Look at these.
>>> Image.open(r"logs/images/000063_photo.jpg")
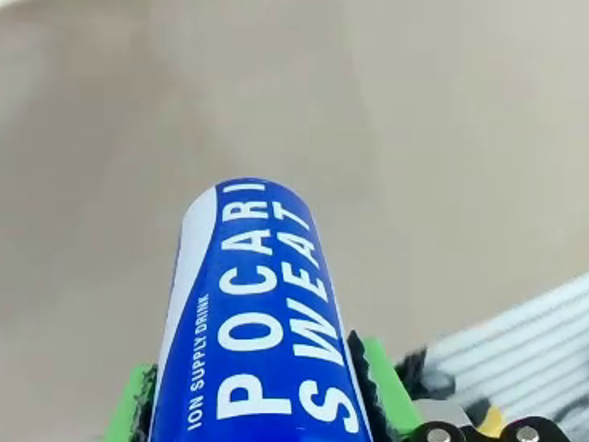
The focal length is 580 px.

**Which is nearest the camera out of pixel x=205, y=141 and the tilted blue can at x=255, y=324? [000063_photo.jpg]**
the tilted blue can at x=255, y=324

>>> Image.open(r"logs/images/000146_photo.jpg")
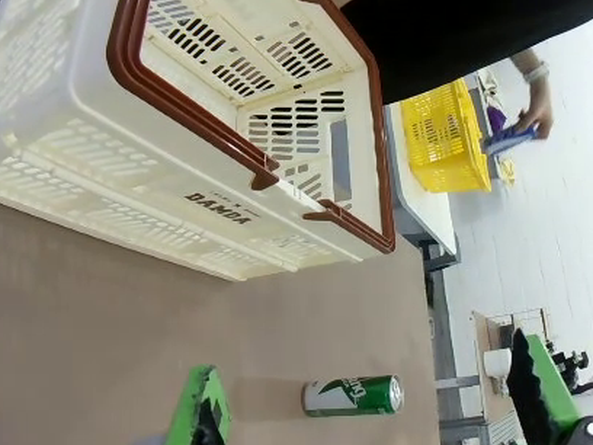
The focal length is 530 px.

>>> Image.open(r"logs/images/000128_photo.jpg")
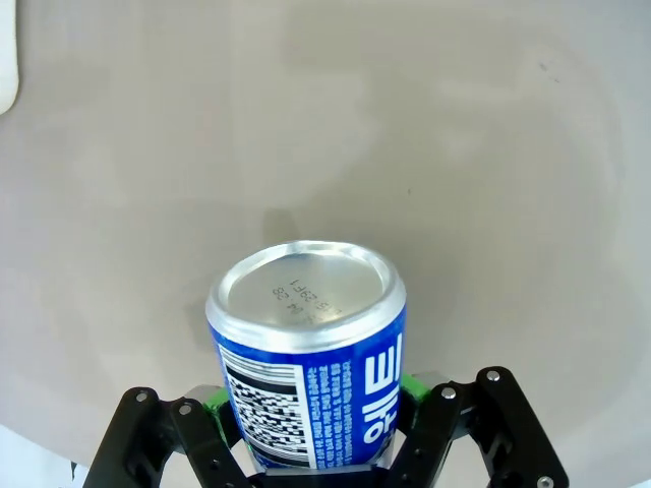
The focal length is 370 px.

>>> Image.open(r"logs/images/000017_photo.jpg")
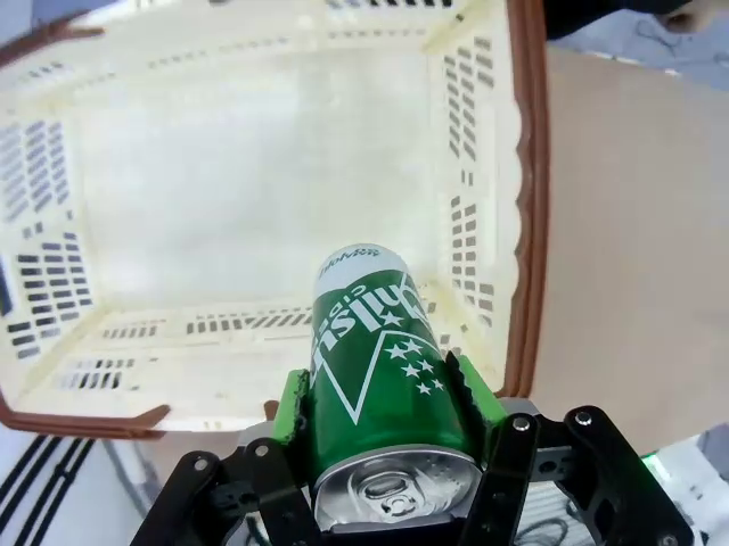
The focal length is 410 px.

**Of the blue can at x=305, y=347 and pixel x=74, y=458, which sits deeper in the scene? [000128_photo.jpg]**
pixel x=74, y=458

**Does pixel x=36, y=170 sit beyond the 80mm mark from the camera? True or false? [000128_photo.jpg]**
true

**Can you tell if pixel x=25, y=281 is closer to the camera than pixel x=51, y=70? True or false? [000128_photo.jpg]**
false

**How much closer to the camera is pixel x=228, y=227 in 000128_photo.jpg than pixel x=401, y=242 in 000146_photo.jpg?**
1073mm

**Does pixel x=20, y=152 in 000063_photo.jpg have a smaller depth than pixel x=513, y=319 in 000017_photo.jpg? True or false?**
false

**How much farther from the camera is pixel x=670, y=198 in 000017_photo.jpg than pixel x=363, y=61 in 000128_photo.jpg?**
292mm

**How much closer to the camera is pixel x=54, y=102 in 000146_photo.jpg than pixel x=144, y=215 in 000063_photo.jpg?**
130mm

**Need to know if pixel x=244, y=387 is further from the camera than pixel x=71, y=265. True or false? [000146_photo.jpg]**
true

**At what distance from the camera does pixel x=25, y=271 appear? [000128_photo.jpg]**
174mm

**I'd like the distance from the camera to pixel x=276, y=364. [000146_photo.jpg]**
671mm

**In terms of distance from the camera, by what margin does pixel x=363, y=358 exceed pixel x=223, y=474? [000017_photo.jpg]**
30mm

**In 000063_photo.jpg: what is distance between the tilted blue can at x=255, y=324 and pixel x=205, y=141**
259mm

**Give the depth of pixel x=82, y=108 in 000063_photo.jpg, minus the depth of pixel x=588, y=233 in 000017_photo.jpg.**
-72mm

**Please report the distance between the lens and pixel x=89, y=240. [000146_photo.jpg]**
455mm

